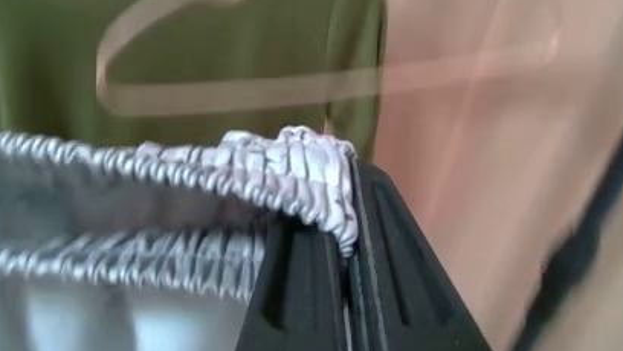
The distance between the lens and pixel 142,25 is 0.534 meters.
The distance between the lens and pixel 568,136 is 0.618 meters.
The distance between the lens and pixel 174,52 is 0.554 meters.
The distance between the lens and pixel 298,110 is 0.626 meters.
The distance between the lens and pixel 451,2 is 0.593 meters.
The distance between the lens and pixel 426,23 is 0.613 meters.
